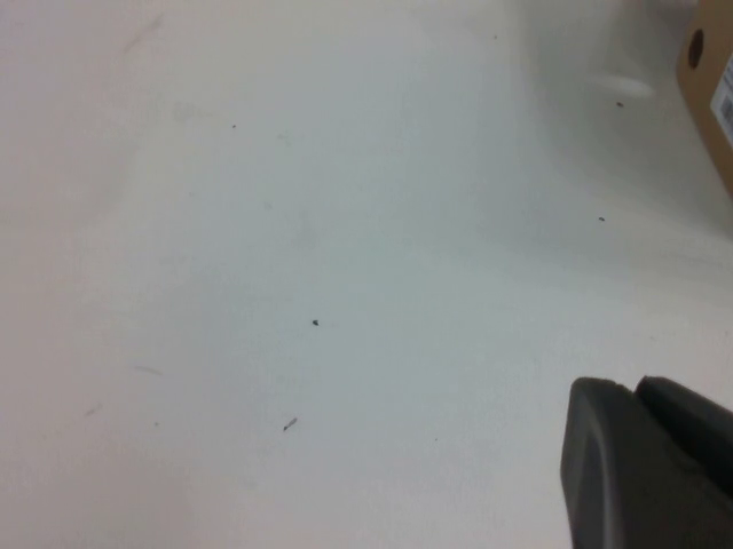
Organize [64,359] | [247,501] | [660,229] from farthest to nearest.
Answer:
[660,229] → [64,359] → [247,501]

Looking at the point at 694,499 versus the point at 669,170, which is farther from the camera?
the point at 669,170

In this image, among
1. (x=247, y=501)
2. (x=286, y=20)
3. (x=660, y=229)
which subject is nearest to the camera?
(x=247, y=501)

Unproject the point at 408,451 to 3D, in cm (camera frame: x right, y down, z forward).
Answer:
(1.6, 5.7, 24.7)

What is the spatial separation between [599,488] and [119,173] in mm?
317

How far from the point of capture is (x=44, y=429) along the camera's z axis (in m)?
0.240

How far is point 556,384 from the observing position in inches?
10.88

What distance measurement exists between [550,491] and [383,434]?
2.39 inches

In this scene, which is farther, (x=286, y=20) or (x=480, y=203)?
(x=286, y=20)

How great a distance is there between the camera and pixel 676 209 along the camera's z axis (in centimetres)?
37.3

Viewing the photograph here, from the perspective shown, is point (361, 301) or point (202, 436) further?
point (361, 301)

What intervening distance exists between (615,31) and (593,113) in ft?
0.479

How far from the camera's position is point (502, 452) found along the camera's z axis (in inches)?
9.87

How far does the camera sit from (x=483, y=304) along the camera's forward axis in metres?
0.306

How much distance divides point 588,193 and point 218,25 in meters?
0.277

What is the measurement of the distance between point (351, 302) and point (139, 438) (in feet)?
0.339

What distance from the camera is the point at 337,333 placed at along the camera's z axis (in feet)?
0.934

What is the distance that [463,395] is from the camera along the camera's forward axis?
268 mm

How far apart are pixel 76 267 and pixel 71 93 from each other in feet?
0.493

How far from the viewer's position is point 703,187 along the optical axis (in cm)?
39.0

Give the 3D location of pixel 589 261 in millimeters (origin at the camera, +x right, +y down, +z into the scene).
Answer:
(109, -14, 335)

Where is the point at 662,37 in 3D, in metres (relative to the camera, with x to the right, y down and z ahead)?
(0.234, -0.198, 0.548)

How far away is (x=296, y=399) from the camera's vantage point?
0.259 meters
